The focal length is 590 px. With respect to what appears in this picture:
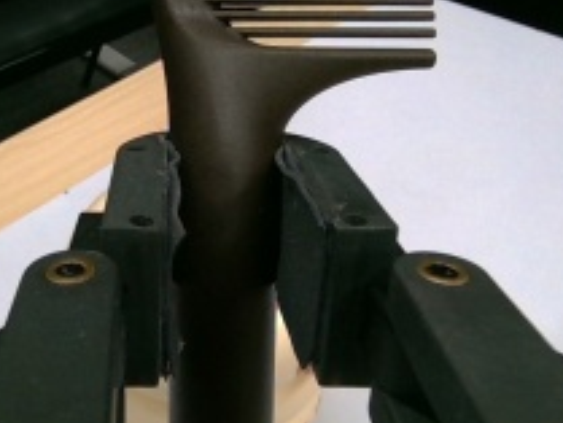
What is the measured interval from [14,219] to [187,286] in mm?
300

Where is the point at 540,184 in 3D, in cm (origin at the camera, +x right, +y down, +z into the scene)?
(15.6, -1.7, 39.0)

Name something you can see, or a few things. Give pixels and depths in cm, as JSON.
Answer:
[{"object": "dark brown comb", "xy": [246, 87], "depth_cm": 10.0}]

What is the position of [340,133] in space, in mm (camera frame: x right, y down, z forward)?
(39, -54, 409)

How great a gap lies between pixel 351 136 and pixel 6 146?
249 mm

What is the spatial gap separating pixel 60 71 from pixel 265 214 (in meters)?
1.641

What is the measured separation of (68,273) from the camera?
0.234ft

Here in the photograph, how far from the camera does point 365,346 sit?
3.38 inches

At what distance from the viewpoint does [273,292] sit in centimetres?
10.7

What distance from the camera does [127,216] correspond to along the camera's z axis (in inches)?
3.08

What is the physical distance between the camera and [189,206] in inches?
3.97

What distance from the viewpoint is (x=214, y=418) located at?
4.07 inches

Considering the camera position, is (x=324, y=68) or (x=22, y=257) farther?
(x=22, y=257)

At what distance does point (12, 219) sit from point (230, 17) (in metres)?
0.307

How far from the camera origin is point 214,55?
9.9cm

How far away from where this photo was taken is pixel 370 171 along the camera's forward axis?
1.265 feet

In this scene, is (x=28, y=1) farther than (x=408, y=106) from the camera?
Yes

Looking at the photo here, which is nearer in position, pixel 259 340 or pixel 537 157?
pixel 259 340
